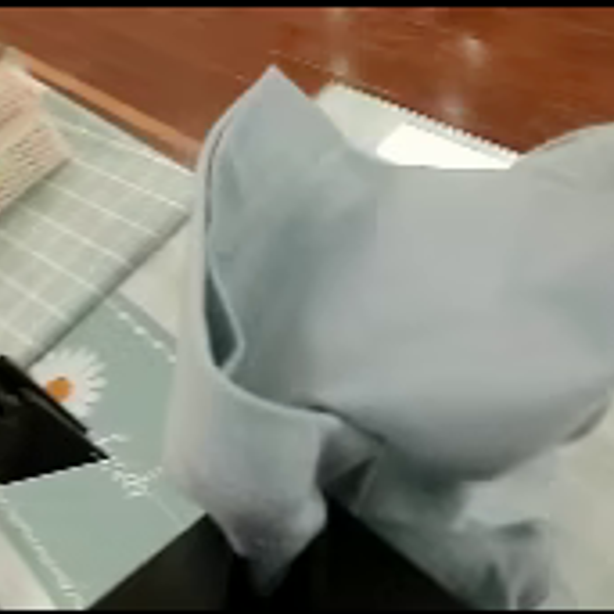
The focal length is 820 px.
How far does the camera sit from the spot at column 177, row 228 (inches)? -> approximately 37.0in
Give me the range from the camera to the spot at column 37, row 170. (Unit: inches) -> approximately 42.4in
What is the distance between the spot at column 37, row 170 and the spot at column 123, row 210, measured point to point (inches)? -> approximately 6.9in
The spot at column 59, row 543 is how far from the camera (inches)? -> approximately 29.6in
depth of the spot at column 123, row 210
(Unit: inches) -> approximately 38.7in
